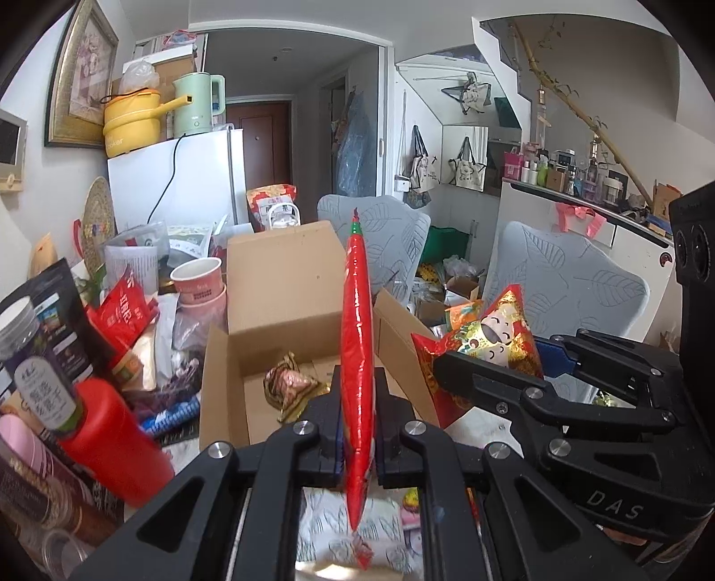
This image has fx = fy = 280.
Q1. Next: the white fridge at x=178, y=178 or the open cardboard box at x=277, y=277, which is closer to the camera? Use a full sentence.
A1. The white fridge at x=178, y=178 and the open cardboard box at x=277, y=277 differ in depth, and the closer of them is the open cardboard box.

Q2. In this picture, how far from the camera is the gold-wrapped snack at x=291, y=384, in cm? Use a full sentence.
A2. The camera sees the gold-wrapped snack at x=291, y=384 at a depth of 32.9 cm.

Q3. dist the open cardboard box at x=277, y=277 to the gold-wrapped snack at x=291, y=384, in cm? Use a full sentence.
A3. Going straight from the open cardboard box at x=277, y=277 to the gold-wrapped snack at x=291, y=384 covers 19.9 cm.

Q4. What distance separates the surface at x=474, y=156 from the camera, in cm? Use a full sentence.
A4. The z-distance from the camera to the surface at x=474, y=156 is 210.7 cm.

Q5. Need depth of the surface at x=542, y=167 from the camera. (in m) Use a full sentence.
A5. In this image, the depth of the surface at x=542, y=167 is roughly 1.187 m.

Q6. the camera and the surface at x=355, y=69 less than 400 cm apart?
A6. Yes.

